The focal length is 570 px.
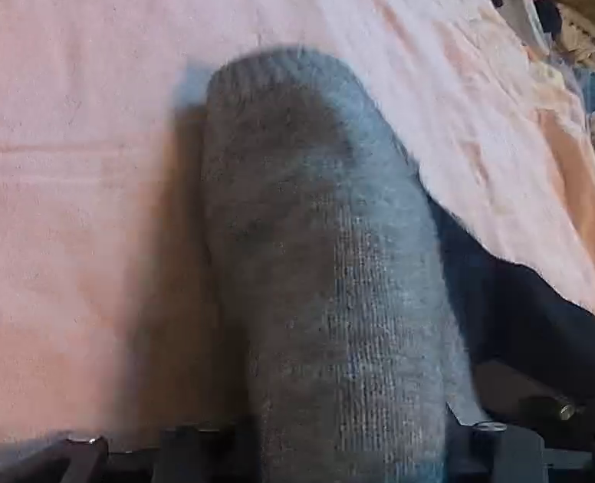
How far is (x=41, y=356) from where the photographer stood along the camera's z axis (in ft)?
0.349

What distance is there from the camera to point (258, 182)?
0.131 meters

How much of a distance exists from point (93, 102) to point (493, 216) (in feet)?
0.858

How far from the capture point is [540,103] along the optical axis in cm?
55.6

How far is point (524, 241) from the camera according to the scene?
364 millimetres

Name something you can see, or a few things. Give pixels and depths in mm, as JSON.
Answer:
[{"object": "grey sock", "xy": [336, 304], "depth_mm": 106}]

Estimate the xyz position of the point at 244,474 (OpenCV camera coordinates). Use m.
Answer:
(-0.010, 0.039, 0.091)

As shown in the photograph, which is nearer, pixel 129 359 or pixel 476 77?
pixel 129 359

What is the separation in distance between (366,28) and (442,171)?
89 mm

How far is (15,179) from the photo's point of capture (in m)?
0.116

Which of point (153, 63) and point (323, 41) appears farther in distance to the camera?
point (323, 41)

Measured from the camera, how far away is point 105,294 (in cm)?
12.5

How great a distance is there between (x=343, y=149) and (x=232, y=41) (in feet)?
0.303

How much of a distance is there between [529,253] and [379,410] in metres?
0.307

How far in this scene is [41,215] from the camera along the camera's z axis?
118mm

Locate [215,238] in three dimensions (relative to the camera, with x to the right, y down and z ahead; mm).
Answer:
(-20, -1, 138)

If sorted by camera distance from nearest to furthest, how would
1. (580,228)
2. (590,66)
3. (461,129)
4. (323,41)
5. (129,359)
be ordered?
(129,359) < (323,41) < (461,129) < (580,228) < (590,66)

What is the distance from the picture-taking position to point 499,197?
35.6 cm
